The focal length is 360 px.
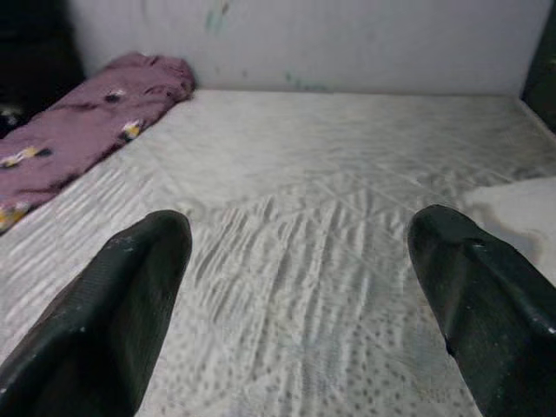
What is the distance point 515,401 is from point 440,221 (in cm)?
4.0

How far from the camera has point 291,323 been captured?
536mm

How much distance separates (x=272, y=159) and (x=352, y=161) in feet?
0.698

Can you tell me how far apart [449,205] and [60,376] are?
2.640 feet

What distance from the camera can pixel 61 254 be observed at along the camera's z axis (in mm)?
704

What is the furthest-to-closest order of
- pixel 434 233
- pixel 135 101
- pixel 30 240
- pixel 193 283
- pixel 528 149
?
1. pixel 135 101
2. pixel 528 149
3. pixel 30 240
4. pixel 193 283
5. pixel 434 233

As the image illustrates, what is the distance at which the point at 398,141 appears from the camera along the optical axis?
1.004 meters

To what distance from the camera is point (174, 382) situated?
473 millimetres

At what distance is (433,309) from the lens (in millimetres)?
90

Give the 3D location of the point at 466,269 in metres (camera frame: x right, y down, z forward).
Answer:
(0.039, 0.013, 0.074)

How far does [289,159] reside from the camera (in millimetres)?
954

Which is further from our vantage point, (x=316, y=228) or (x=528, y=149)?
(x=528, y=149)

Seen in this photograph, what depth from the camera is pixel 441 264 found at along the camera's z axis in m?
0.084

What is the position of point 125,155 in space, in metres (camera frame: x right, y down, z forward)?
(-0.459, -0.156, 1.046)

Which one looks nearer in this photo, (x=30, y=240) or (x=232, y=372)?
(x=232, y=372)

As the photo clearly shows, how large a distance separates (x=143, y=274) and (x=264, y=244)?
616 mm

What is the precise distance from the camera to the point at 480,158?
2.958 feet

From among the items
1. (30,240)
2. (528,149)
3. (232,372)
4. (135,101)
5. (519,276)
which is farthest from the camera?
(135,101)

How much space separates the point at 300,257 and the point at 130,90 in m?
1.080

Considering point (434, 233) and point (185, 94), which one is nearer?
point (434, 233)

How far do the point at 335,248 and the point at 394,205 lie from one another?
0.192 meters

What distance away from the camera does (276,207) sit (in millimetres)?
782

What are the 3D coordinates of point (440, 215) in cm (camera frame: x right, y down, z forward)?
(4.1, 0.2, 9.1)
